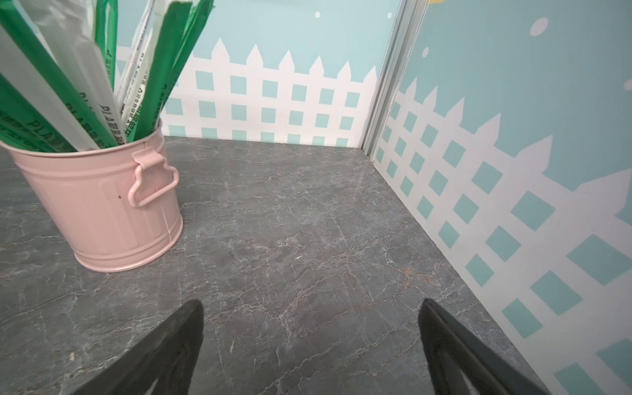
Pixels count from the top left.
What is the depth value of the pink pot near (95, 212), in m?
That's 0.166 meters.
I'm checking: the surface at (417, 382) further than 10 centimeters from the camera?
yep
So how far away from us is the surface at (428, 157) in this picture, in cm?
Roughly 38.1 centimeters from the viewpoint.
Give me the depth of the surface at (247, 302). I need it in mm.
Depth: 201 millimeters.
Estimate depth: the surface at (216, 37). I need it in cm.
Roughly 39.4 centimeters.
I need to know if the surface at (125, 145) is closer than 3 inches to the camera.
nope
